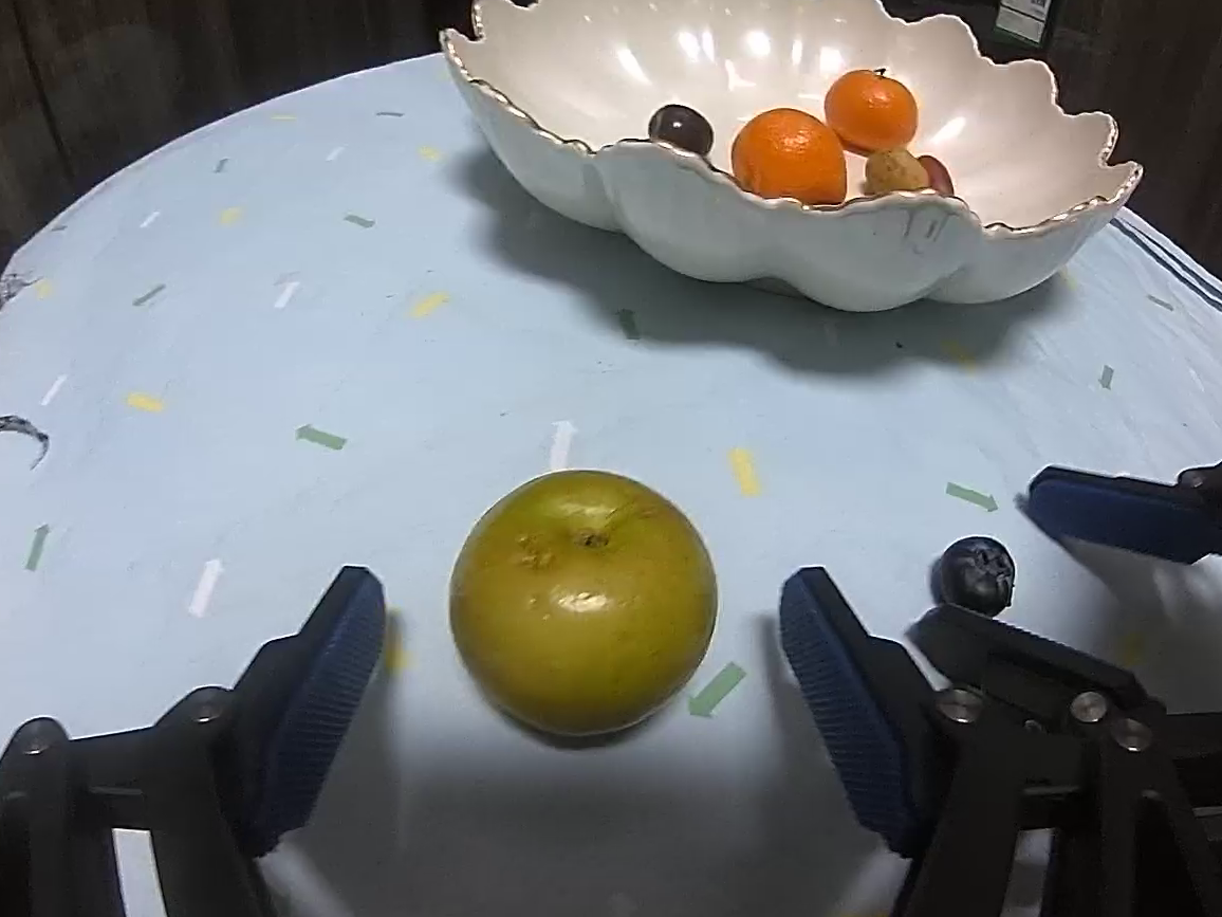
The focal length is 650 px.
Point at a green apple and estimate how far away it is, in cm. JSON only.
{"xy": [582, 601], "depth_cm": 9.4}
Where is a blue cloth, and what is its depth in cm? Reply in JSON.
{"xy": [400, 363], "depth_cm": 18.5}
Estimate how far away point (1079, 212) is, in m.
0.130
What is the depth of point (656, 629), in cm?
9.6
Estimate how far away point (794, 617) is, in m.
0.111
